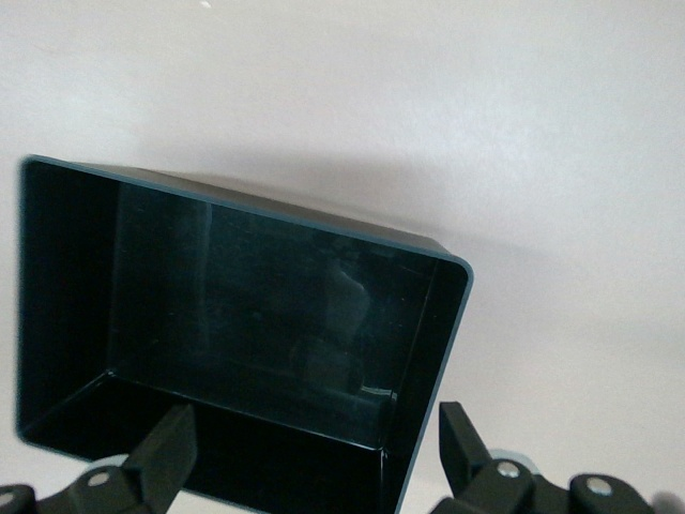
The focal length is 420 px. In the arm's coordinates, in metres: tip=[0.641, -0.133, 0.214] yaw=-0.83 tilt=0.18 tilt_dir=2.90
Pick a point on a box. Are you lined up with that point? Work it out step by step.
Box: at (301, 323)
Going straight down, the gripper lands at: (368, 272)
Gap right in the image ≈ -0.064 m
Gap up in the image ≈ -0.052 m
Image right, in the arm's axes = (cos(yaw), sin(yaw)) = (cos(-0.83), sin(-0.83)) = (0.675, -0.738)
Image up, in the arm's axes = (-sin(yaw), cos(yaw)) = (0.738, 0.675)
Move = gap right × image right + gap up × image up = -0.064 × (0.675, -0.738) + (-0.052) × (0.738, 0.675) = (-0.082, 0.012) m
Target = tip + move = (0.641, -0.133) + (-0.082, 0.012) = (0.559, -0.121) m
Length of the move = √((-0.082)² + 0.012²) = 0.083 m
Lined up (within 0.02 m)? 0.083 ≥ 0.02, so no
